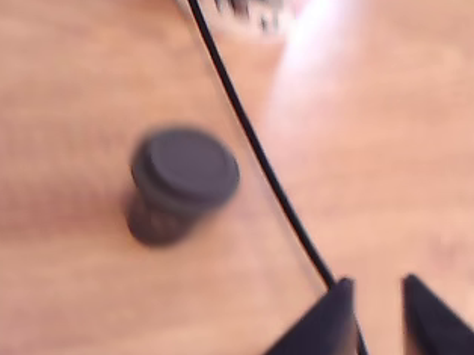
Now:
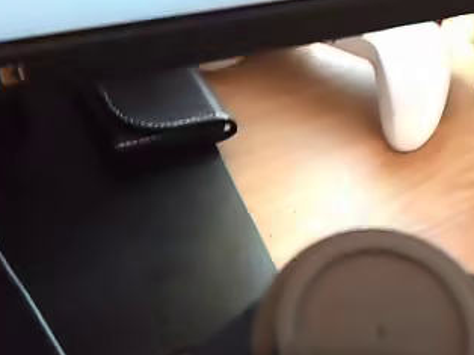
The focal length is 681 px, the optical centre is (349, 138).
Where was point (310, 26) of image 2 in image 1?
out of view
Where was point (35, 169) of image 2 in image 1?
out of view
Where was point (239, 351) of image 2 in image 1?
on the gripper
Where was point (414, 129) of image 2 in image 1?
out of view
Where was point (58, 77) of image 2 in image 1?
out of view
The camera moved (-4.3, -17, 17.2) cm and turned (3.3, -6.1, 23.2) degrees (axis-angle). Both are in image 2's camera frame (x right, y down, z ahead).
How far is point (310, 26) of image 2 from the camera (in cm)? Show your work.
Same point in image 1: out of view, so can't triangulate
Estimated depth ≈ 22.4 cm
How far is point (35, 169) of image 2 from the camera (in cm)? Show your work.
Same point in image 1: out of view, so can't triangulate
Estimated depth ≈ 32.5 cm
